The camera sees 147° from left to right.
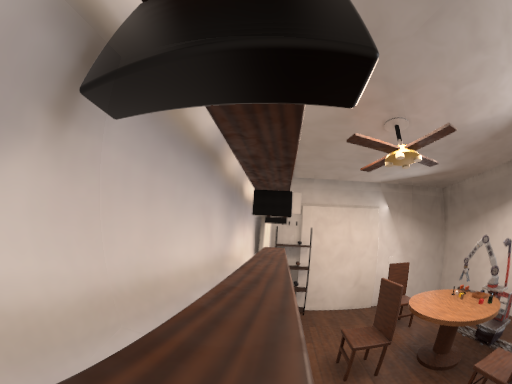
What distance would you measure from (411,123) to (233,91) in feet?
7.63

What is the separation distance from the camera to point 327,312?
3212mm

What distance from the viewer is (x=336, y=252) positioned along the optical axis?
11.647 ft

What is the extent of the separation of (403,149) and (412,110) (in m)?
0.41

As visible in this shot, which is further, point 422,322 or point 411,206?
point 411,206

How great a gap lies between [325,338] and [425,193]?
3.93 metres

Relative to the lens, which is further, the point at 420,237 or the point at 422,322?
the point at 420,237

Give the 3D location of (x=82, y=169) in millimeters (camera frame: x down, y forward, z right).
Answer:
(-21, 138, -165)

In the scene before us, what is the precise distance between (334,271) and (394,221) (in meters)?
1.73

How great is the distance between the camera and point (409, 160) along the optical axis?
1542 millimetres

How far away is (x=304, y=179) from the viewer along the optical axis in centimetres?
400.7

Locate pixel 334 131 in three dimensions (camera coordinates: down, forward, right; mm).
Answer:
(-685, 2065, 889)

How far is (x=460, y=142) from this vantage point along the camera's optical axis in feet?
5.10

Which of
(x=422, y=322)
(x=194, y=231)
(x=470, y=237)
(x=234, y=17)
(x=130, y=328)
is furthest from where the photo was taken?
(x=470, y=237)

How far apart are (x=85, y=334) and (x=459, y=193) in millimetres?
5550

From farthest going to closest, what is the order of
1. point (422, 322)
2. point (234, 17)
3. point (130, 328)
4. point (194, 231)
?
point (422, 322), point (194, 231), point (130, 328), point (234, 17)

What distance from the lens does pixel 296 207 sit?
12.713 ft

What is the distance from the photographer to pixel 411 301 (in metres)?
1.58

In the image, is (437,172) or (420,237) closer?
(437,172)

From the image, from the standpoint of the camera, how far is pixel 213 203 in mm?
527

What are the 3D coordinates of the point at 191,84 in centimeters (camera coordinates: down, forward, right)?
(-4.9, 7.8, -2.9)

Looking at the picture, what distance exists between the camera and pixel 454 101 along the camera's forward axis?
1020 millimetres

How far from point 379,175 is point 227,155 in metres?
3.66
